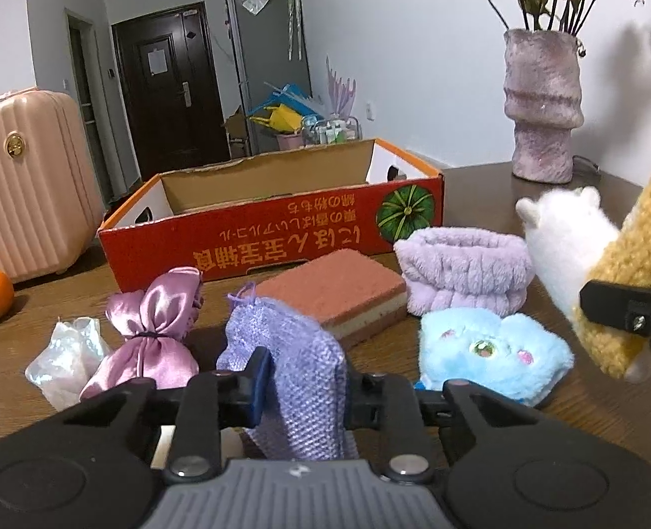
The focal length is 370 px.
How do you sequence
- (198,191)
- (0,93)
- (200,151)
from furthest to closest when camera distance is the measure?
(200,151) > (0,93) > (198,191)

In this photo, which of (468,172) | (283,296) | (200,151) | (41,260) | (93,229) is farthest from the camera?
(200,151)

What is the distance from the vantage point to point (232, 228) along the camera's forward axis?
32.1 cm

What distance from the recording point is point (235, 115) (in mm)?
3991

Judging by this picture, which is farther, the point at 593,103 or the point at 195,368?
the point at 593,103

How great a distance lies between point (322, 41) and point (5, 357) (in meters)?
2.535

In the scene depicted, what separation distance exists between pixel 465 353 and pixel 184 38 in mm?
4838

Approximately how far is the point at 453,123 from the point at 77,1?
3.744 metres

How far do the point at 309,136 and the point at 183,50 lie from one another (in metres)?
3.015

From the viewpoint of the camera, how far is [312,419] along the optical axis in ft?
0.356

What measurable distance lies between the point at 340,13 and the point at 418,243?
2.055m

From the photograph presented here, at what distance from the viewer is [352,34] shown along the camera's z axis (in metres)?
1.709

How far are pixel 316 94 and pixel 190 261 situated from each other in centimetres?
268.4

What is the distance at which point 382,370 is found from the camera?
22.4 cm

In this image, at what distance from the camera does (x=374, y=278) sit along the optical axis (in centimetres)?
26.1

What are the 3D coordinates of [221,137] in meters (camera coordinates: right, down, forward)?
(-1.297, -1.609, 4.422)

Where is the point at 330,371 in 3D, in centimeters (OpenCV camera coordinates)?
(0.2, 3.2, 10.9)

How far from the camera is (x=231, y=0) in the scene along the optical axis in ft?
7.575

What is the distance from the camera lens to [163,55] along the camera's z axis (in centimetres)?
374.1

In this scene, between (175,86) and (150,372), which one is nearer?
(150,372)

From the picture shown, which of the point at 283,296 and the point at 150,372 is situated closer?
the point at 150,372

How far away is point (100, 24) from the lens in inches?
121.02

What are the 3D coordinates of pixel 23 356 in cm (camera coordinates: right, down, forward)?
(-27.7, 8.6, 25.6)
